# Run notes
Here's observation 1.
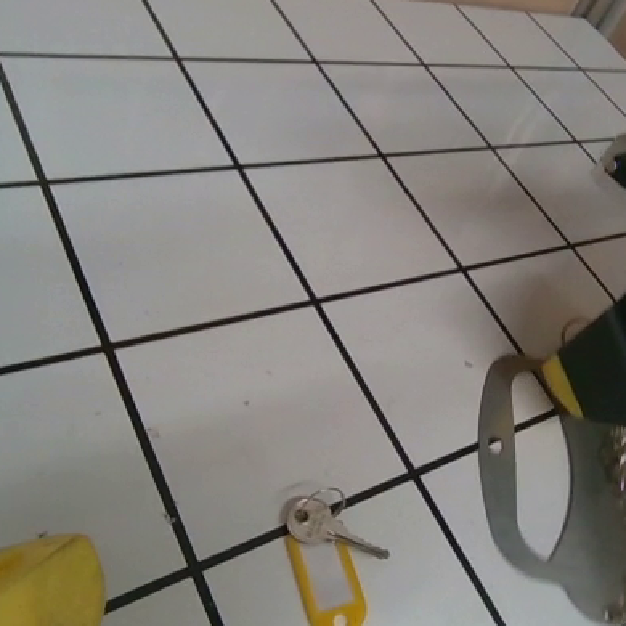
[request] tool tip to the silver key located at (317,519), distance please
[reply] 6.5 inches.
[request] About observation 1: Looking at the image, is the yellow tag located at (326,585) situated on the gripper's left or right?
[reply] Left.
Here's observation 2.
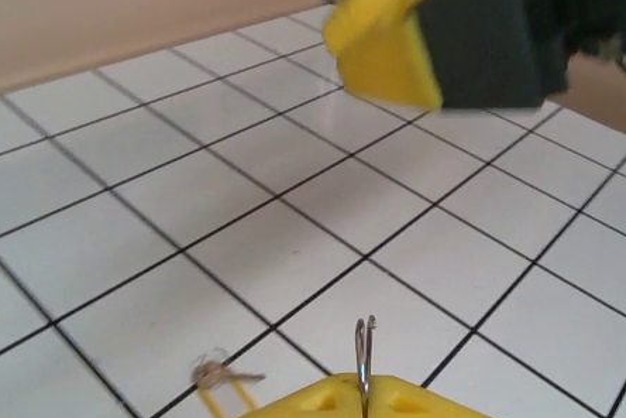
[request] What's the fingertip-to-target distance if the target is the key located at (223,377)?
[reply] 10.6 inches.
